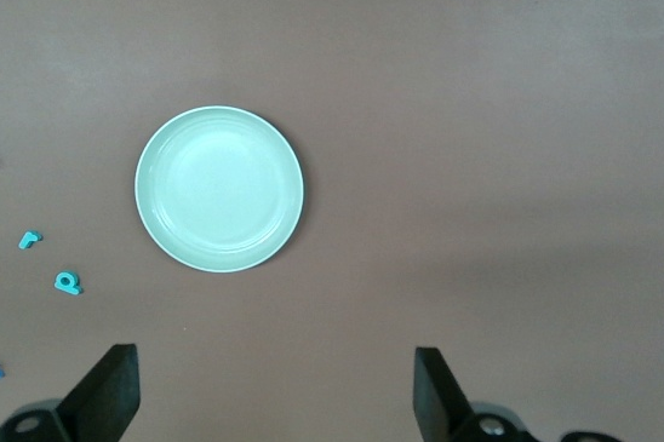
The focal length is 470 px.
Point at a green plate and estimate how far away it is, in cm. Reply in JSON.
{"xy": [219, 190], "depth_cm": 57.1}
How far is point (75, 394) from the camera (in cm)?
11.9
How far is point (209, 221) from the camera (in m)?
0.576
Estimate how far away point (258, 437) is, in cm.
62.8
